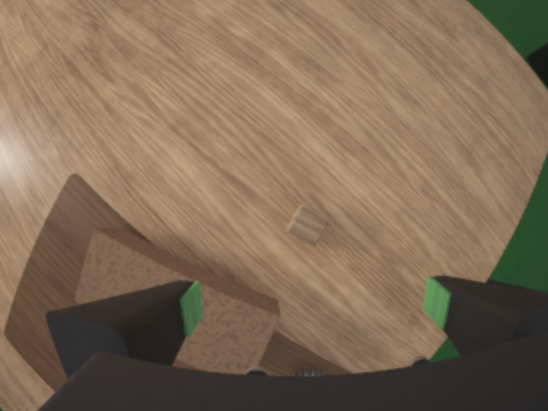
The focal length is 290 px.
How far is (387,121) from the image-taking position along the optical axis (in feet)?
1.054

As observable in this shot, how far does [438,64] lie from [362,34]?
120 mm

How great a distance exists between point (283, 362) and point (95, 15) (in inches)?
21.94

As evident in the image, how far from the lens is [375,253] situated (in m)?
0.313

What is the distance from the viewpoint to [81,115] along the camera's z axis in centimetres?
31.3

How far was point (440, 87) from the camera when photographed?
326 millimetres

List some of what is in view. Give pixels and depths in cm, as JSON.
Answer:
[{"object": "block", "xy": [307, 225], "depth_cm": 28.1}, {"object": "box", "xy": [225, 303], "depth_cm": 25.0}]

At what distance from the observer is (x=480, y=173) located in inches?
12.65

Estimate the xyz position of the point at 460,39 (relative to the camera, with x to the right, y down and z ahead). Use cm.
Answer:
(29.1, -25.8, 33.2)

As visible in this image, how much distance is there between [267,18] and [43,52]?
36.8 cm

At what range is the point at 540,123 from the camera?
0.330 metres

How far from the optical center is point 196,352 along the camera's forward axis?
247mm

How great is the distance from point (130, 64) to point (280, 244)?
0.985ft

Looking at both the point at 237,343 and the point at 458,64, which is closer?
the point at 237,343

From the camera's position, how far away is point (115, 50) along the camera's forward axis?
1.046ft

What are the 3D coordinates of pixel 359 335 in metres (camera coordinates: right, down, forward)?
(0.099, 0.155, 0.308)
